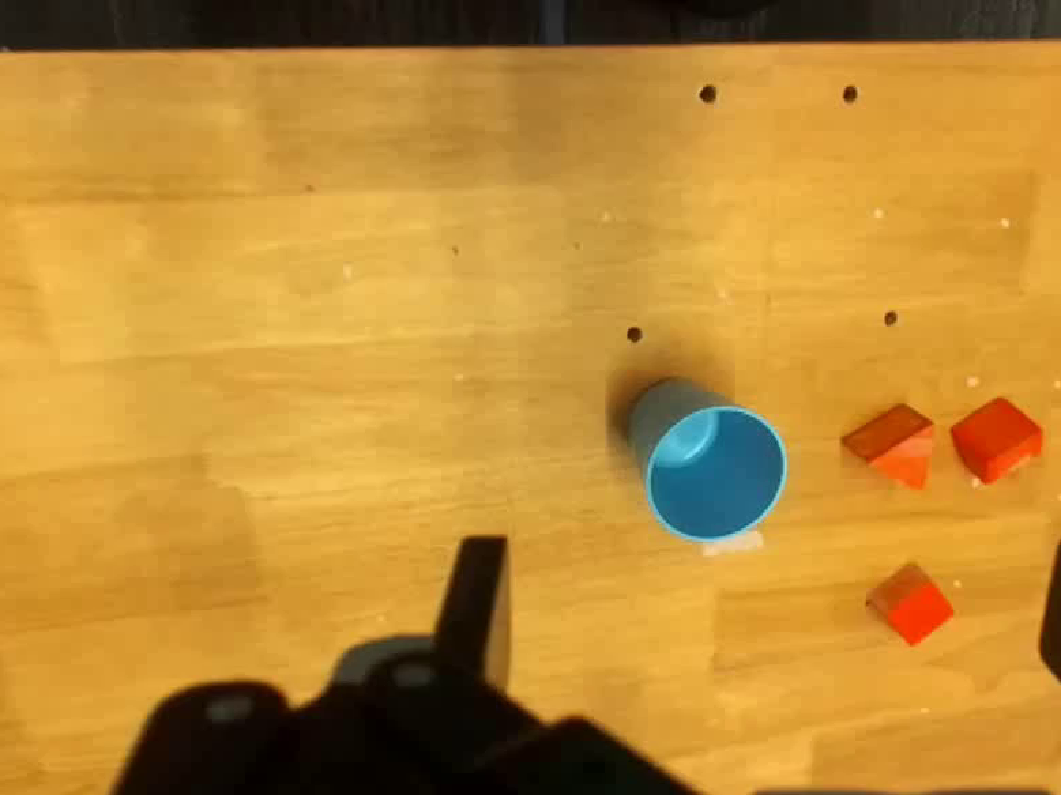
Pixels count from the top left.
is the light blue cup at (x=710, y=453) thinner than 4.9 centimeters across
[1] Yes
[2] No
2
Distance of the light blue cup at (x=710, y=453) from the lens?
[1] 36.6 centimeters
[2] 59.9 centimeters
2
